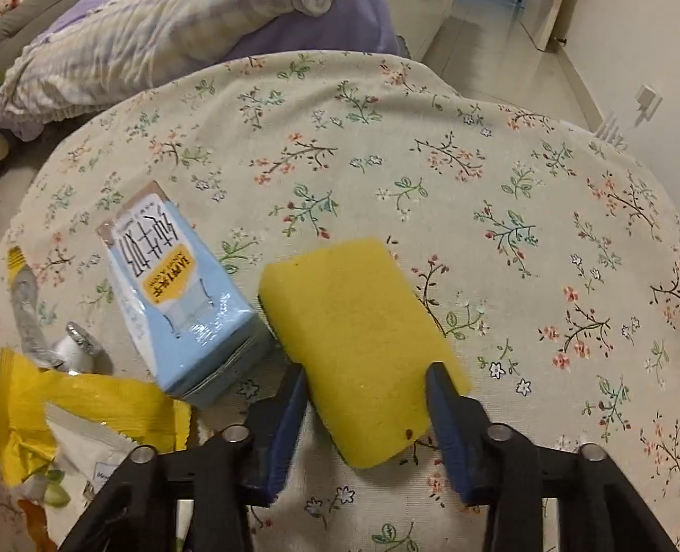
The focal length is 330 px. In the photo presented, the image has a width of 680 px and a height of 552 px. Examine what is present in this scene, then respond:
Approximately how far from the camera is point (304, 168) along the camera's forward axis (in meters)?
0.204

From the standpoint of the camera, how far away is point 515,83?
1.003 metres

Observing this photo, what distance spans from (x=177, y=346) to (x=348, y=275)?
74mm

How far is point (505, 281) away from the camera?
0.552 ft

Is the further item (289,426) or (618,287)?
(618,287)

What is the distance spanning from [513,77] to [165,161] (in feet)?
4.552

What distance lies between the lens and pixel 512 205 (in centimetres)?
19.5

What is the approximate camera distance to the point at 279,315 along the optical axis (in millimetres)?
125

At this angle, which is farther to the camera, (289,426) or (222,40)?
(222,40)

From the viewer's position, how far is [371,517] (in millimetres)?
112

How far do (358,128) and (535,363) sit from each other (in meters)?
0.195

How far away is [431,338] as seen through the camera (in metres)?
0.126

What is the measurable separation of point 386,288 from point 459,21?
2063mm

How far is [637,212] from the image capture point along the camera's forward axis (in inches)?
7.15

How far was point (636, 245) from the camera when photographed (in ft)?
0.574

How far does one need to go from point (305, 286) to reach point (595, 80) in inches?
57.17

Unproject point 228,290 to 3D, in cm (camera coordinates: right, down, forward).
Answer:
(-4.3, 0.5, 12.1)

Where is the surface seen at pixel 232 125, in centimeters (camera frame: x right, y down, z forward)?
(-8.5, -11.7, 22.6)

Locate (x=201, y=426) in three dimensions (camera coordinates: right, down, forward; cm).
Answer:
(-6.5, 6.8, 13.0)

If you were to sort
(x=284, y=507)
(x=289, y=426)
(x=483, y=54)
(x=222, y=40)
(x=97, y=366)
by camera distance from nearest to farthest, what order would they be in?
(x=289, y=426), (x=284, y=507), (x=97, y=366), (x=222, y=40), (x=483, y=54)

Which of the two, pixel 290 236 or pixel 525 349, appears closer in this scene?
pixel 525 349

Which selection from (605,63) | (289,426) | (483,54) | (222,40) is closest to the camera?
(289,426)

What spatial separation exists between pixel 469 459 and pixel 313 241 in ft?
0.450
